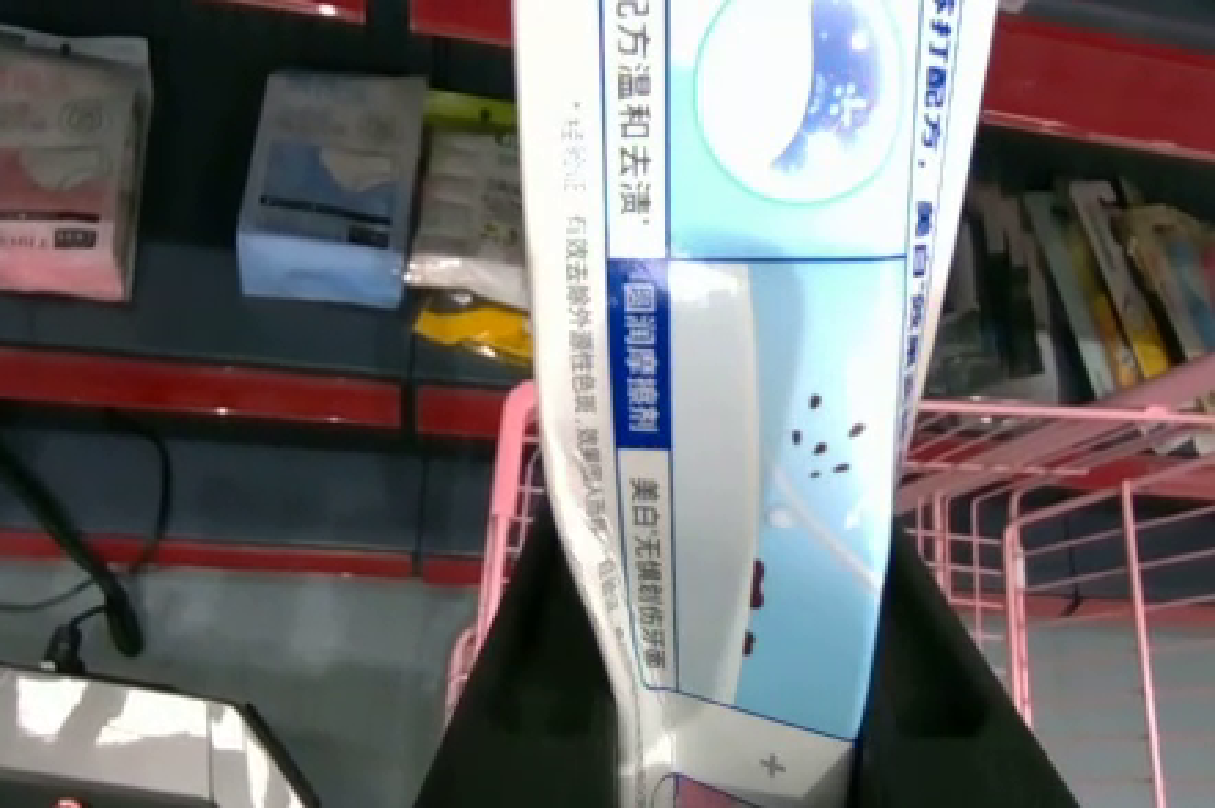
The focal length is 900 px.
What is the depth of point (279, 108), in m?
0.647
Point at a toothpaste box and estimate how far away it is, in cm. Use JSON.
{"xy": [322, 232], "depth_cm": 61.9}
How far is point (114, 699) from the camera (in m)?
0.876
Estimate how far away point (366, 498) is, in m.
1.029
